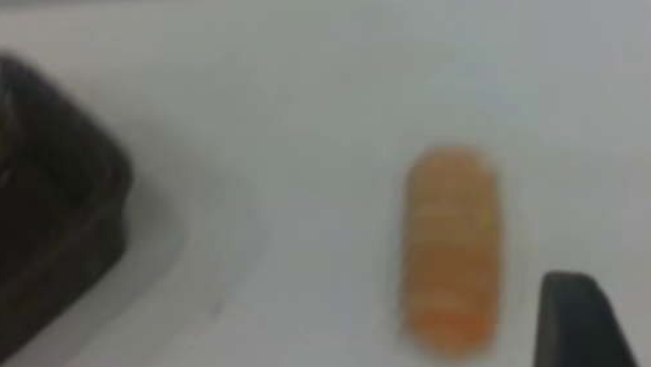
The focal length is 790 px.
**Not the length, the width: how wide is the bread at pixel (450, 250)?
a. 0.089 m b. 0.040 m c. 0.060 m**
c. 0.060 m

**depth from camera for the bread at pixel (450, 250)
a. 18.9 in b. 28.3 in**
a. 18.9 in

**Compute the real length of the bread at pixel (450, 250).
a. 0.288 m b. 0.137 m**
b. 0.137 m

